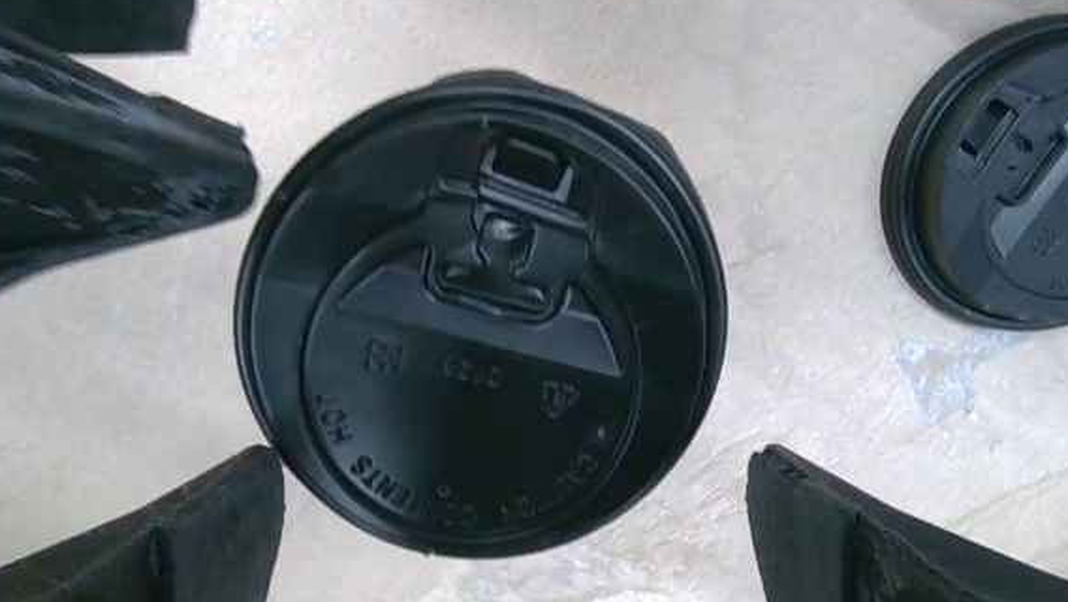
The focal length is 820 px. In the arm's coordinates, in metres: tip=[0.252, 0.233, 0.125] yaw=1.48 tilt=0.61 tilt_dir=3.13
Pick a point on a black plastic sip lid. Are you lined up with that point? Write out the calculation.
Black plastic sip lid: pixel (482, 326)
Where the gripper would land, going straight down: (513, 461)
Offset right in the image: about -0.005 m
Offset up in the image: about 0.026 m
Image right, in the arm's axes = (cos(yaw), sin(yaw)) = (cos(1.48), sin(1.48)) = (0.091, 0.996)
Image up, in the arm's axes = (-sin(yaw), cos(yaw)) = (-0.996, 0.091)
Move = offset right * image right + offset up * image up = -0.005 * (0.091, 0.996) + 0.026 * (-0.996, 0.091) = (-0.026, -0.003) m
Target = tip + move = (0.252, 0.233) + (-0.026, -0.003) = (0.226, 0.230) m
Distance to move = sqrt((-0.026)^2 + (-0.003)^2) = 0.026 m
Lined up (within 0.02 m)? 0.026 >= 0.02, so no
